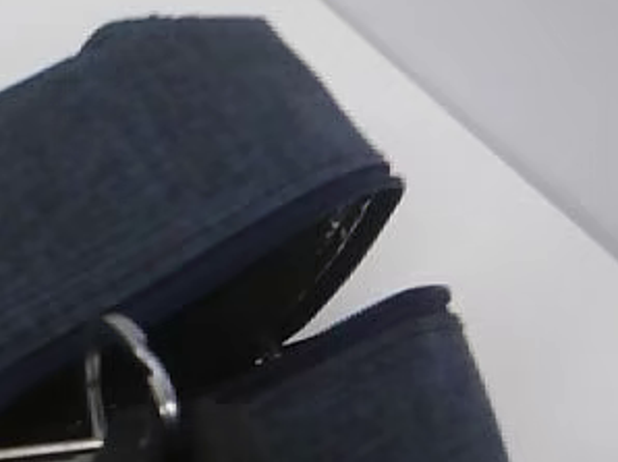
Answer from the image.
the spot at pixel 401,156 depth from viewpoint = 51.3 cm
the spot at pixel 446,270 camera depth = 47.6 cm
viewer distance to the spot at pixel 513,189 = 52.6 cm
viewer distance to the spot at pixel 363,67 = 54.6 cm
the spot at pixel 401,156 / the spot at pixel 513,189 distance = 6.0 cm
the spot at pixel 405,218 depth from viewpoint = 48.9 cm
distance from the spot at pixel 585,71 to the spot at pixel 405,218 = 10.5 cm
